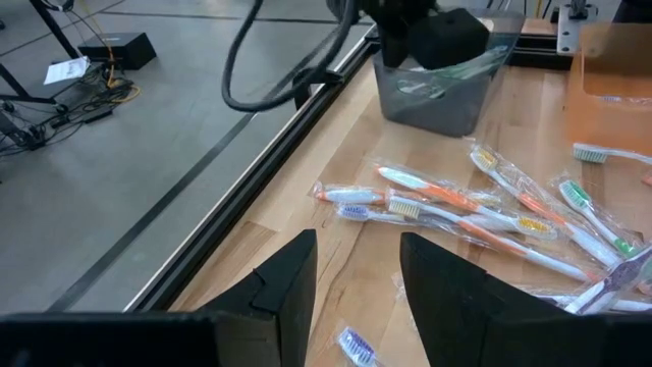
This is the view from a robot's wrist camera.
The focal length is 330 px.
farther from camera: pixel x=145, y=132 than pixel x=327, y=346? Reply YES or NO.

YES.

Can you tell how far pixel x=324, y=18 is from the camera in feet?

Around 10.0 ft.

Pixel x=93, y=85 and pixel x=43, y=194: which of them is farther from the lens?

Pixel x=93, y=85.

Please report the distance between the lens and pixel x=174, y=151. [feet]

Around 6.3 ft.

